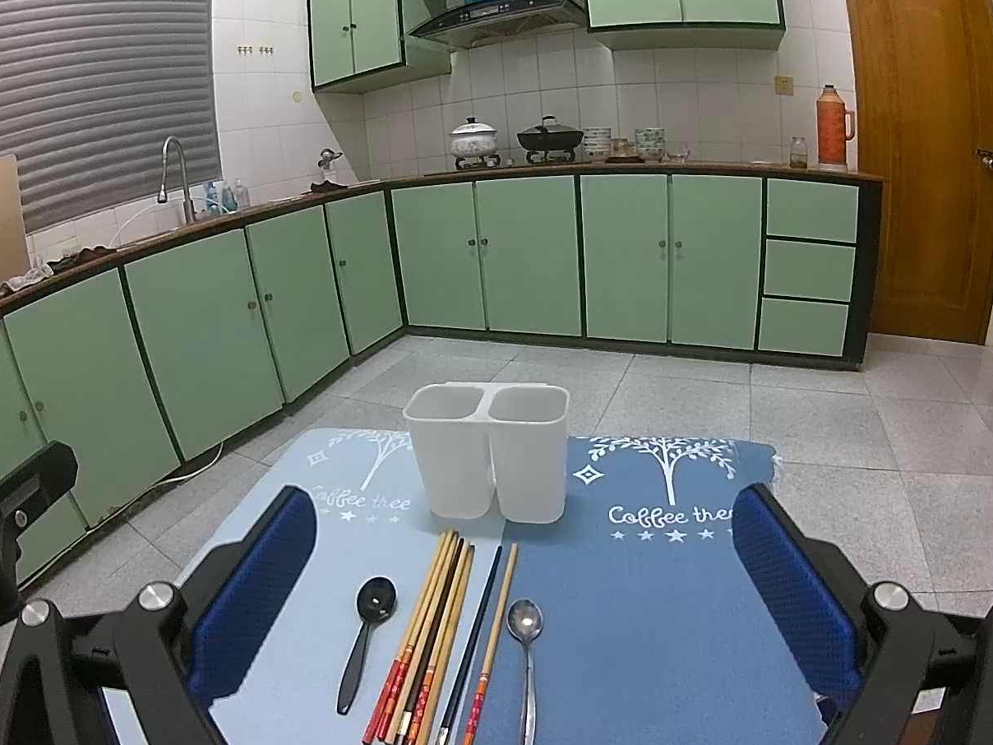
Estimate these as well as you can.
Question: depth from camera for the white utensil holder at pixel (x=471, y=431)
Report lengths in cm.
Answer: 44.5 centimeters

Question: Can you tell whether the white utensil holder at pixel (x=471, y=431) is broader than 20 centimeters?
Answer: no

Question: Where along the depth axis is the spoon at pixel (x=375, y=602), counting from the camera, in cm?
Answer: 37.9 centimeters

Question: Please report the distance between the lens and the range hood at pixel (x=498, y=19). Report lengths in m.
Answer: 1.866 meters

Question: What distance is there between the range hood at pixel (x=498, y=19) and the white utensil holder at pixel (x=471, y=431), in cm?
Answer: 208.7 centimeters

